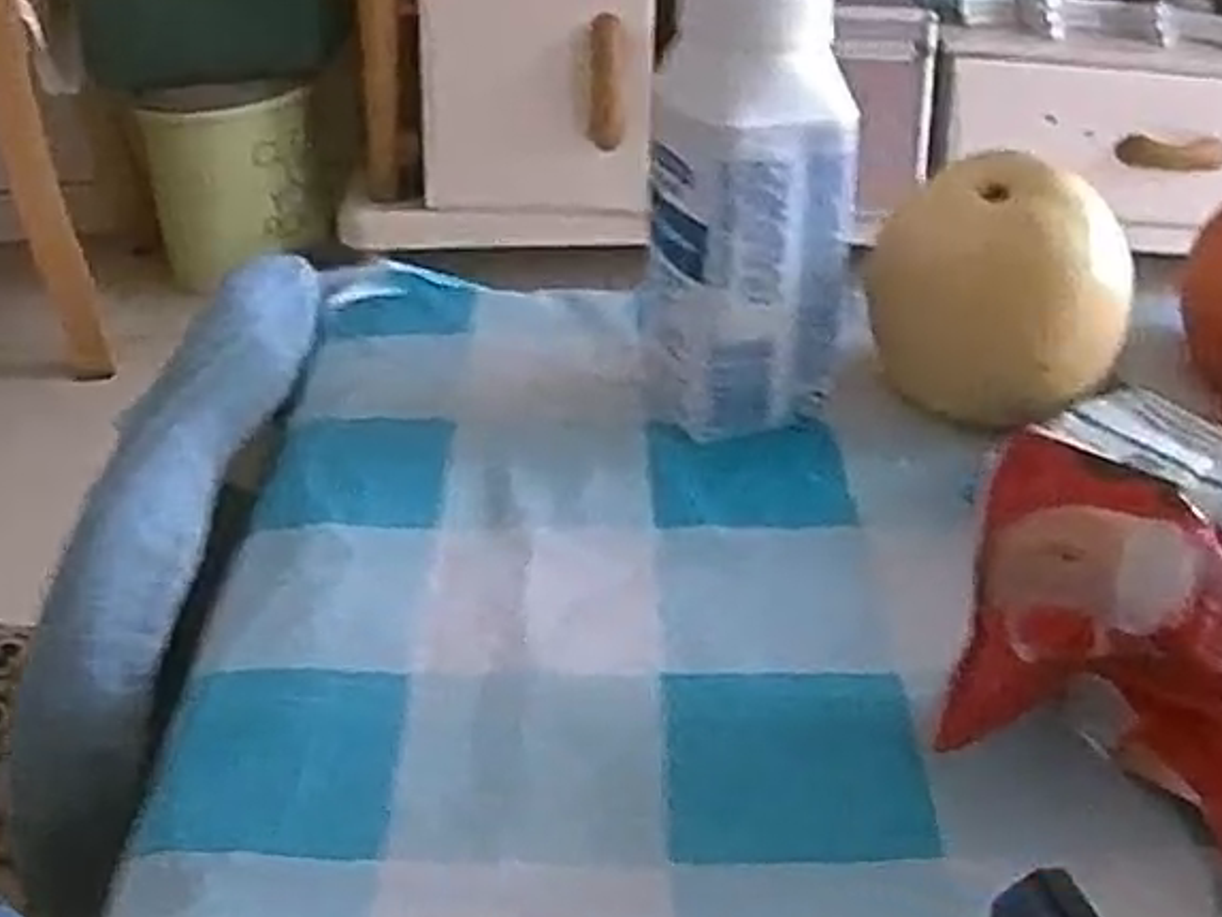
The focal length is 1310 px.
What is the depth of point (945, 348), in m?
0.360
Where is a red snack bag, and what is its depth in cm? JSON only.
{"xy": [1146, 647], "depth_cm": 24.2}
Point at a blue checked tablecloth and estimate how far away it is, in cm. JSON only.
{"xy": [527, 775], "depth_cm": 27.2}
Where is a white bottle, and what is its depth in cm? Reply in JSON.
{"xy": [751, 199], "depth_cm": 33.0}
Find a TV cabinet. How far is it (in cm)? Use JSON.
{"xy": [954, 92], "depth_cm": 126.6}
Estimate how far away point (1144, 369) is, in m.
0.404
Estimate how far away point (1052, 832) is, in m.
0.248
